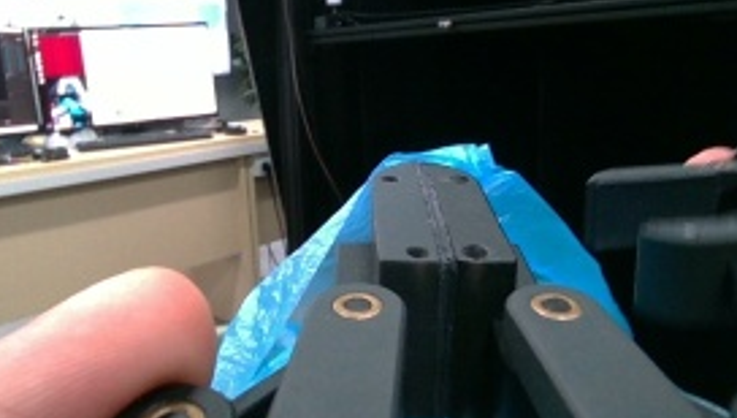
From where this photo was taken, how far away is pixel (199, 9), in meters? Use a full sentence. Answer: Seen from the camera, pixel (199, 9) lies at a depth of 5.553m.
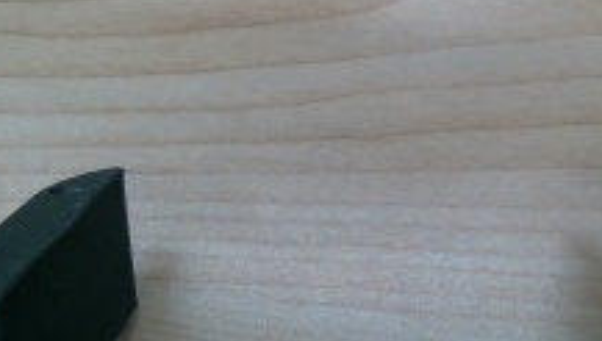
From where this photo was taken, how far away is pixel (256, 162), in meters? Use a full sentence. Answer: Seen from the camera, pixel (256, 162) lies at a depth of 0.114m.
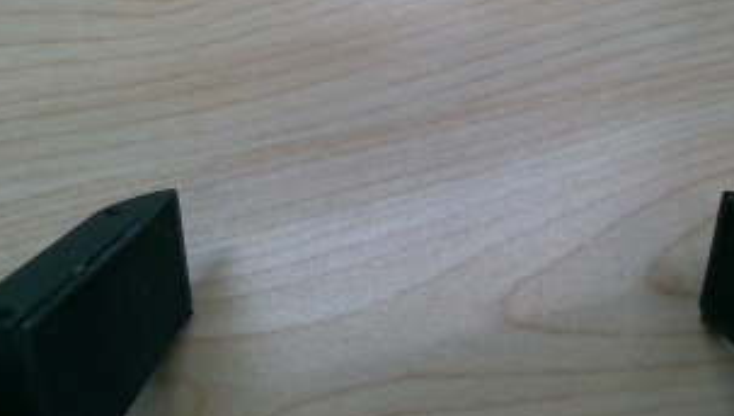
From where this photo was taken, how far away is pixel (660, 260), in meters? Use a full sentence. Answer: Seen from the camera, pixel (660, 260) lies at a depth of 0.101m.
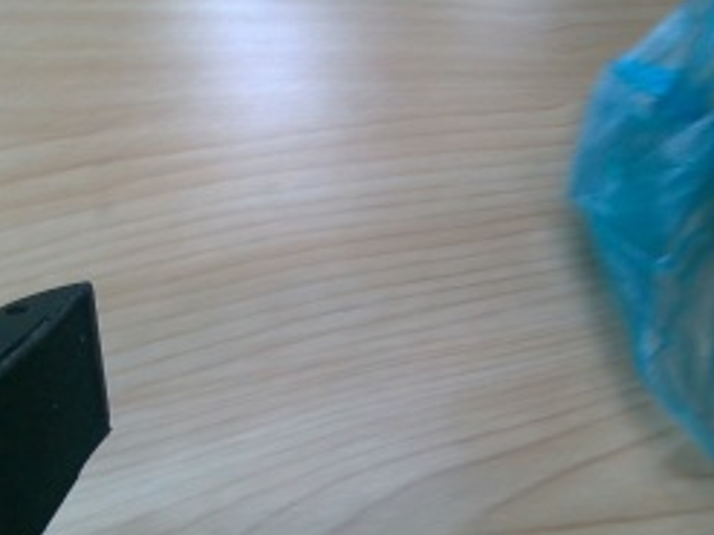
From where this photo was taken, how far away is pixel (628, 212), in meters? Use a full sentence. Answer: Seen from the camera, pixel (628, 212) lies at a depth of 0.174m.
